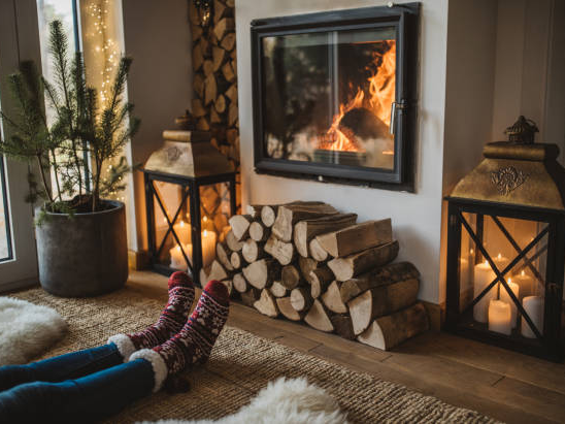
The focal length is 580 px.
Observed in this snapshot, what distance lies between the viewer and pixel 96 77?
3.22 meters

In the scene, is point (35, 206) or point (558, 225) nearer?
point (558, 225)

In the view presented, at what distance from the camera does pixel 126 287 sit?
119 inches

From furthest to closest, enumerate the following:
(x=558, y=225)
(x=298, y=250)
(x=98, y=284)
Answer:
(x=98, y=284)
(x=298, y=250)
(x=558, y=225)

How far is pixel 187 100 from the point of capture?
11.3ft

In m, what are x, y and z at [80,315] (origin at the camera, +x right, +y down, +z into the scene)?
(-0.90, 0.46, 2.62)

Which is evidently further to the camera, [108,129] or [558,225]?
[108,129]

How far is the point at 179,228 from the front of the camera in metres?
3.08

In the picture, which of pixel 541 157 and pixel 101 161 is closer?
pixel 541 157

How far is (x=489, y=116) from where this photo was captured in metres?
2.56

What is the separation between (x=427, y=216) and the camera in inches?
93.6

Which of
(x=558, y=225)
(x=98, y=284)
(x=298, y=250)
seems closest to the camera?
(x=558, y=225)

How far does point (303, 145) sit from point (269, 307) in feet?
2.58

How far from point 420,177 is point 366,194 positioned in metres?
0.28

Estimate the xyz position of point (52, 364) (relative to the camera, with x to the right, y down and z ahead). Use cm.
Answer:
(-68, 45, 173)

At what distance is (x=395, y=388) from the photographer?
1.93m

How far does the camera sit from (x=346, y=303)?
2.30 metres

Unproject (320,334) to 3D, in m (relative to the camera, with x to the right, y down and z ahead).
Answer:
(0.16, 0.51, 2.41)

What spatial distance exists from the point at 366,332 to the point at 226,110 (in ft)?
5.39

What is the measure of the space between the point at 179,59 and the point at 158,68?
17 cm

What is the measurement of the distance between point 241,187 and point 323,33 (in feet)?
3.17

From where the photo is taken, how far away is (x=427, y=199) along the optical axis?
2.37m

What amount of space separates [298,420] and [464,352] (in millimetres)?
913
